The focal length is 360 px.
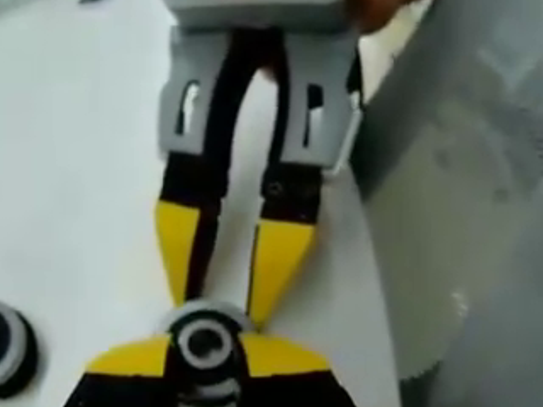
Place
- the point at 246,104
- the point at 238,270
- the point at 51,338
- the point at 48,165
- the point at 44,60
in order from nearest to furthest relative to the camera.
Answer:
the point at 51,338, the point at 238,270, the point at 48,165, the point at 246,104, the point at 44,60

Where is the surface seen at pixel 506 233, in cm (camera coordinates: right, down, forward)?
(12.0, 1.7, 15.4)

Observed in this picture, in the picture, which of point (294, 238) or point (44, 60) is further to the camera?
point (44, 60)

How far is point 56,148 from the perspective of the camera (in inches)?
8.54

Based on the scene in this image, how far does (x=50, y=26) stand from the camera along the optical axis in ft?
1.319

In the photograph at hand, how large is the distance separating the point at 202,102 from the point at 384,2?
119 mm

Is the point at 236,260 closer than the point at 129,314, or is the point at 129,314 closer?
the point at 129,314

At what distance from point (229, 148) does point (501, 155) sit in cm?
14.6

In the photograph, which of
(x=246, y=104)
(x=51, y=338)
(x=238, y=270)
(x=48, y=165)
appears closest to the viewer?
(x=51, y=338)

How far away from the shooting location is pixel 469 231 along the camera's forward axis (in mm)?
175

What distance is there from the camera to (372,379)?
0.140 m

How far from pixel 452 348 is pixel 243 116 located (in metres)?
0.208

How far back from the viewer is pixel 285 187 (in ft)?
0.454

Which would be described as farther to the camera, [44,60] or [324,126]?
[44,60]

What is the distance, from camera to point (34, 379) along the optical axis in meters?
0.115

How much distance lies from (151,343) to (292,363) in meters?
0.042

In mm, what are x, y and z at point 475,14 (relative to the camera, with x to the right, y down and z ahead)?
(132, -108, 172)

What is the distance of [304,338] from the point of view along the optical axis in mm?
151

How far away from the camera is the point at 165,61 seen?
0.319m

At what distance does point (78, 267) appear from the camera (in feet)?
0.518

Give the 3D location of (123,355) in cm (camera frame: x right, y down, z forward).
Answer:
(-3.9, 4.3, 8.7)

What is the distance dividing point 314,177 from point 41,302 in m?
0.136

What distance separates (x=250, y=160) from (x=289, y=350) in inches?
5.84
